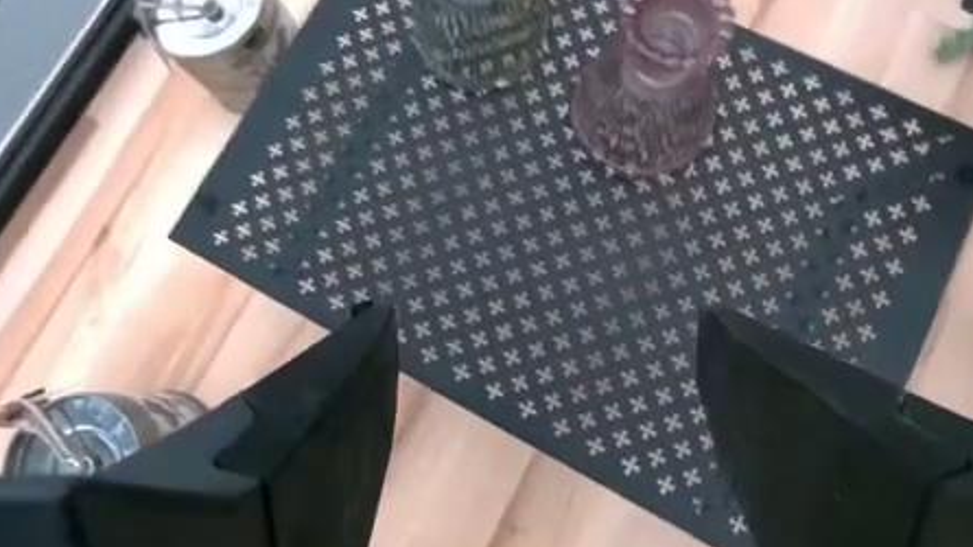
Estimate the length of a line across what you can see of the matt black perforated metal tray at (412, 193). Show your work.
True size ~ 31.6 cm
Edges: (301, 35), (909, 373)
Size in the image = sqrt((909 - 301)**2 + (373 - 35)**2) = 696 px
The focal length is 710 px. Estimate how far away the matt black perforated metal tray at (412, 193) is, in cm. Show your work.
Distance from the camera = focal length * true size / size in the image = 710 * 31.6 / 696 = 32.2 cm
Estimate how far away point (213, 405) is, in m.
0.448
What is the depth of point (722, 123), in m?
0.326
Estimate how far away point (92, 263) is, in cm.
47.4
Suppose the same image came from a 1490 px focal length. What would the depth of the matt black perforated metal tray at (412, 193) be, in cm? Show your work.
Distance from the camera = focal length * true size / size in the image = 1490 * 31.6 / 696 = 67.6 cm
